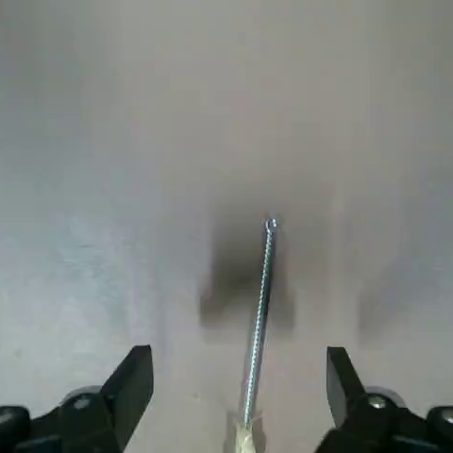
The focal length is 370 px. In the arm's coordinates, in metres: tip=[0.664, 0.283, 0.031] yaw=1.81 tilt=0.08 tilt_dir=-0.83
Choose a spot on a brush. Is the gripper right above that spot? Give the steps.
Brush: pixel (260, 322)
Going straight down, the gripper lands at: (247, 332)
Offset right in the picture ~ 0.007 m
Offset up in the picture ~ 0.006 m
Picture right, in the arm's axes = (cos(yaw), sin(yaw)) = (cos(1.81), sin(1.81)) = (-0.237, 0.972)
Picture up, in the arm's axes = (-sin(yaw), cos(yaw)) = (-0.972, -0.237)
Move = offset right * picture right + offset up * picture up = 0.007 * (-0.237, 0.972) + 0.006 * (-0.972, -0.237) = (-0.007, 0.005) m
Target = tip + move = (0.664, 0.283) + (-0.007, 0.005) = (0.657, 0.288) m
Length of the move = sqrt((-0.007)**2 + 0.005**2) = 0.009 m
Lined up (within 0.02 m)? 0.009 < 0.02, so yes
